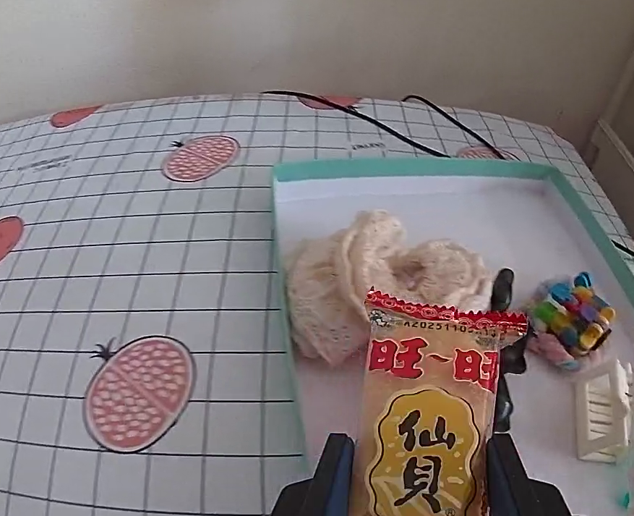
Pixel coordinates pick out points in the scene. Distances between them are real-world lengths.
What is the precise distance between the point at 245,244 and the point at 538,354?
0.197 meters

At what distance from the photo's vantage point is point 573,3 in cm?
39.6

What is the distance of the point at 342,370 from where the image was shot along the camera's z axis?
0.224 meters

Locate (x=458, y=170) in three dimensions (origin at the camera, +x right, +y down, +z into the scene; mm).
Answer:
(104, -69, 322)

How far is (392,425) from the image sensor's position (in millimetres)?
109

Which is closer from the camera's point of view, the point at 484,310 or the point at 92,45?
the point at 484,310

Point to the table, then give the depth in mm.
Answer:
[56, 271], 276 mm

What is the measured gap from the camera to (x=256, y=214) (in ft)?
1.029

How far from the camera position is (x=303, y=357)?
229mm

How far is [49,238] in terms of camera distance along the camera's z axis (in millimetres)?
299

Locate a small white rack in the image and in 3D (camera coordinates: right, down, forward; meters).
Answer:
[606, 415], at (0.148, 0.079, 0.183)

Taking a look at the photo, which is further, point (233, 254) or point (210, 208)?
point (210, 208)

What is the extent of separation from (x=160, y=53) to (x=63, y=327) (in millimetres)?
369

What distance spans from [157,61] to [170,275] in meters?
0.345

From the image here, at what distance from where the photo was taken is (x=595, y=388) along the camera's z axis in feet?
0.649

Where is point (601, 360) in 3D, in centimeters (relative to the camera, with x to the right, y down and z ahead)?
(16.8, 5.7, 21.9)

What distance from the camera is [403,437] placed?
4.19 inches

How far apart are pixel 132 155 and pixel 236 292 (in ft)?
0.645

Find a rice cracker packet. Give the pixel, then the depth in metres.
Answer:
(429, 459), 0.102 metres
